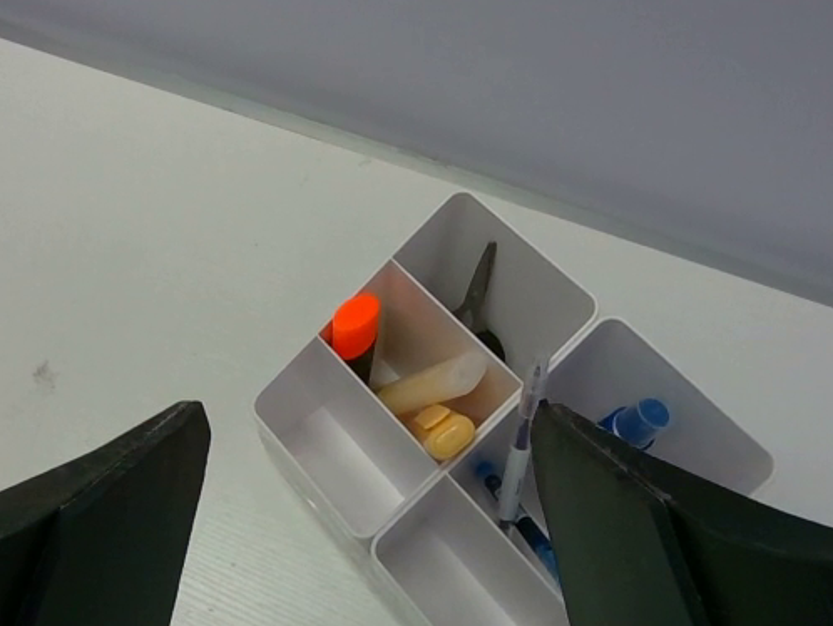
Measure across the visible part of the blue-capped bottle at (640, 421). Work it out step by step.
Actual size ≈ 1.8 cm
Opposite edges: (622, 407), (656, 434)
Size in pixels = √((656 - 622)² + (434 - 407)²) = 43 px
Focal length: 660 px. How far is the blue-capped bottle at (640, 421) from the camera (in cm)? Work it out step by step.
Distance = focal length · actual size / size in pixels = 660 · 1.8 / 43 = 27.6 cm
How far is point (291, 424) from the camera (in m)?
0.402
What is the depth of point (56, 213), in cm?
48.3
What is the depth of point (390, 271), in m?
0.343
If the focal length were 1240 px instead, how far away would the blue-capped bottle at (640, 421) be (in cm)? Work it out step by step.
Distance = focal length · actual size / size in pixels = 1240 · 1.8 / 43 = 51.9 cm
